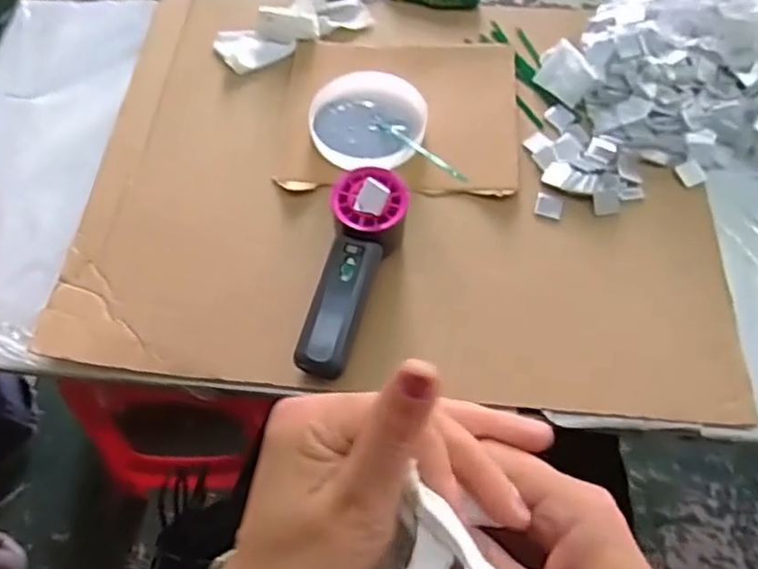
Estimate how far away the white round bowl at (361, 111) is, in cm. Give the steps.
Endpoints: (307, 120), (427, 120)
Physical size: about 10.5 cm
Apparent size = 427 - 307 = 120 px
Focal length: about 670 px
Depth = focal length * physical size / apparent size = 670 * 10.5 / 120 = 58.6 cm
